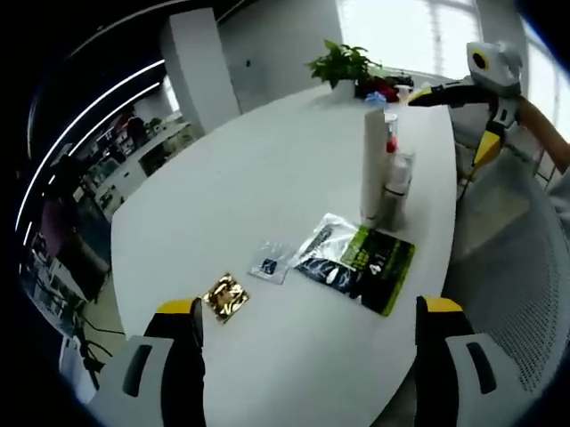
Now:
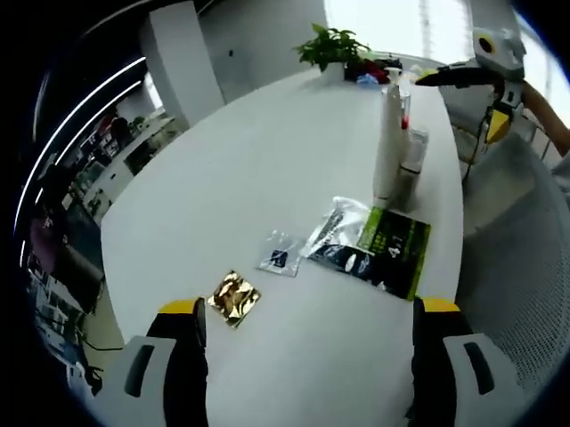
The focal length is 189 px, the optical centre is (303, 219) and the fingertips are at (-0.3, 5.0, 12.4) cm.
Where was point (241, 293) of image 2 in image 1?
[233, 293]
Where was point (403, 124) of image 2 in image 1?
[388, 147]
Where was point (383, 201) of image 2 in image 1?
[370, 221]
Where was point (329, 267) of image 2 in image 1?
[313, 278]
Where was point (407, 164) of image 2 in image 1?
[391, 186]
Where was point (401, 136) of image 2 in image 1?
[385, 159]
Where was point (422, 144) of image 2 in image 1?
[408, 166]
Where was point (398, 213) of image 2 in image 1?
[384, 233]
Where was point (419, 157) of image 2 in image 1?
[404, 179]
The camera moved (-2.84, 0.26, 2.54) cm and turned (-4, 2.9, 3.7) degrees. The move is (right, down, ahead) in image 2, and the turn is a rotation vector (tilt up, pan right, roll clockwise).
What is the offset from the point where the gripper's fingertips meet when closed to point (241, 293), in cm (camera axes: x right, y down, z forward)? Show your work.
Match in image 1: (233, 293)
Lens distortion: too large to triangulate
Depth: about 22.8 cm
Right of the camera: about -8.2 cm
Down from the camera: about 9.8 cm
Offset = (right, down, depth) - fingertips = (-8.2, 9.8, 22.8) - (-0.3, 5.0, 12.4) = (-7.9, 4.8, 10.4) cm
Would the fingertips close on that exact spot? no
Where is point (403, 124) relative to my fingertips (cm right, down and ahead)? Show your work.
Match in image 1: (388, 147)
Lens distortion: too large to triangulate
Depth: about 19.5 cm
Right of the camera: about 12.7 cm
Down from the camera: about -12.2 cm
Offset = (right, down, depth) - fingertips = (12.7, -12.2, 19.5) - (-0.3, 5.0, 12.4) = (13.0, -17.2, 7.1) cm
Would the fingertips close on that exact spot? no
